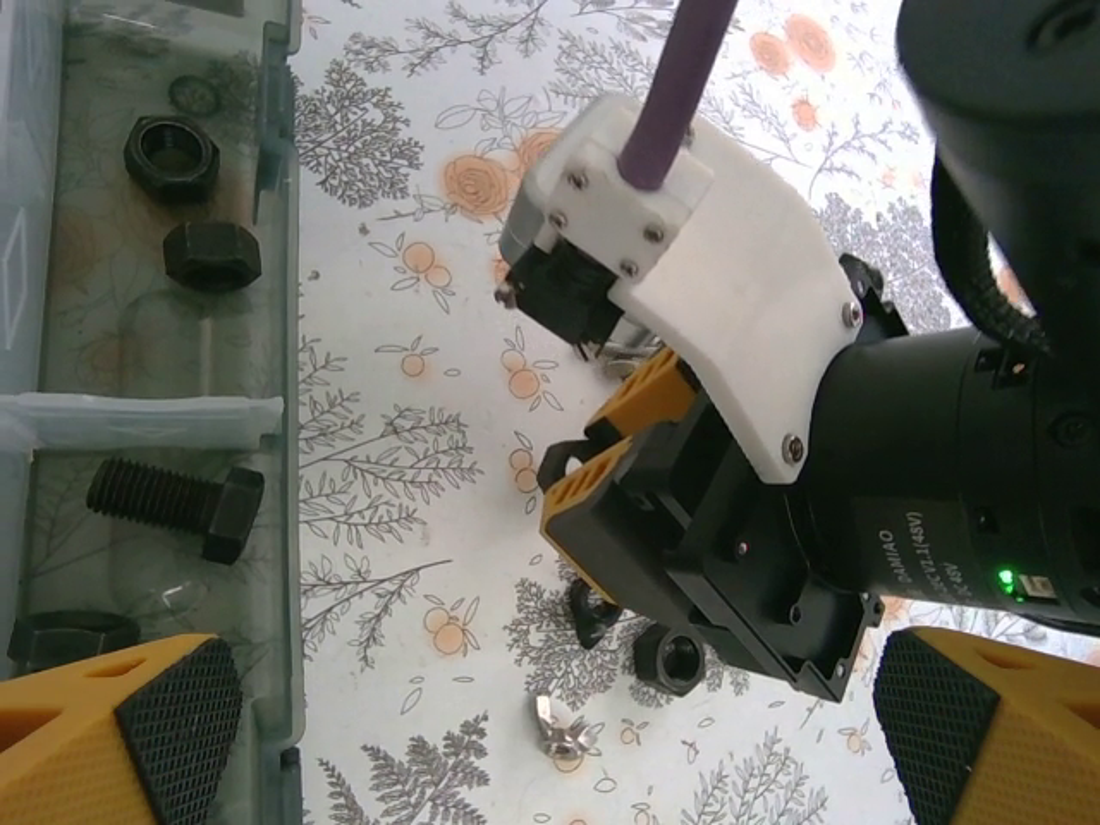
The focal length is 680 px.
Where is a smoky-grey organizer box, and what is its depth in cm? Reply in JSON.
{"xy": [128, 365], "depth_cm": 20.1}
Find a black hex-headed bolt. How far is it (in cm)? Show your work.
Location: (131, 490)
Edge pixels: (98, 471), (253, 523)
Apparent span = √((253 − 98)² + (523 − 471)²) = 163 px
Actual span ≈ 4.0 cm
Depth = focal length × actual span / apparent span = 680 × 4.0 / 163 = 16.7 cm
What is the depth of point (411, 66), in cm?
27.0
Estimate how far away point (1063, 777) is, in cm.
6.2
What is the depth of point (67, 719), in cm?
6.8
